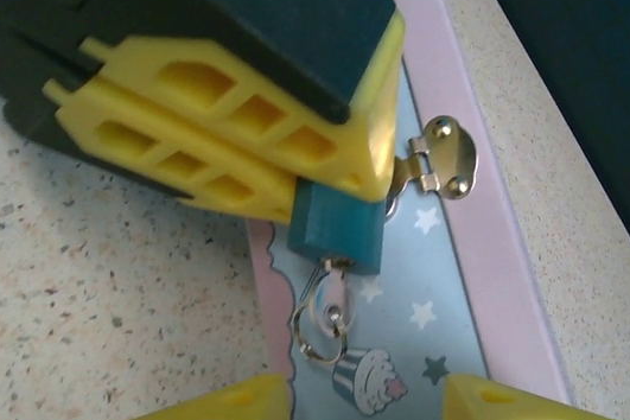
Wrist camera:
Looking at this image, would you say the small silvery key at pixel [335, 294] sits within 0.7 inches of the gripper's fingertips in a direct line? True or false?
false
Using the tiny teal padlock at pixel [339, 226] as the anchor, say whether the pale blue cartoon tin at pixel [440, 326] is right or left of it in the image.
right
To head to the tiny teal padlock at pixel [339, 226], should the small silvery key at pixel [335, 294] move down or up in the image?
up
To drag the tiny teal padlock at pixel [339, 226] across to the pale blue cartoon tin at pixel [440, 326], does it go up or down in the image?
down
